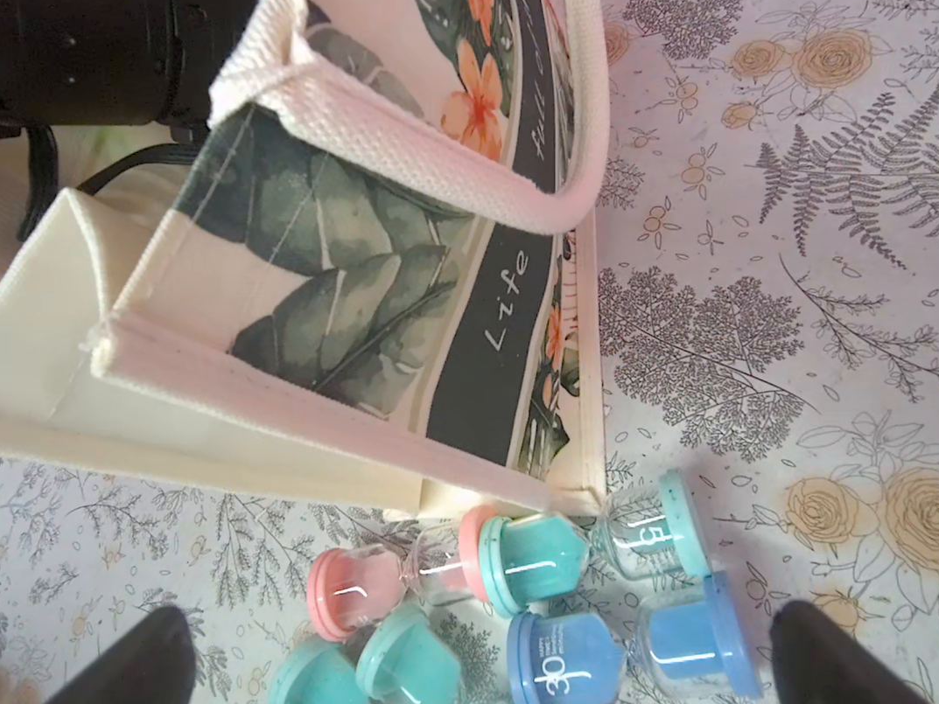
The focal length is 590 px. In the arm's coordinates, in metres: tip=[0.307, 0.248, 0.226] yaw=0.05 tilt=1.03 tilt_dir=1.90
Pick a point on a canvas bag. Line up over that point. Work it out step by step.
Canvas bag: at (375, 268)
Going straight down, the gripper lands at: (669, 656)
Offset right in the picture ≈ -0.044 m
Offset up in the picture ≈ 0.091 m
Picture right, in the arm's axes = (cos(yaw), sin(yaw)) = (cos(0.05), sin(0.05)) = (0.999, 0.050)
Picture up, in the arm's axes = (-sin(yaw), cos(yaw)) = (-0.050, 0.999)
Move = offset right × picture right + offset up × picture up = -0.044 × (0.999, 0.050) + 0.091 × (-0.050, 0.999) = (-0.049, 0.089) m
New position = tip + move = (0.307, 0.248) + (-0.049, 0.089) = (0.258, 0.337) m
Length of the move = √((-0.049)² + 0.089²) = 0.102 m
Lined up already (within 0.02 m)? 0.102 ≥ 0.02, so no
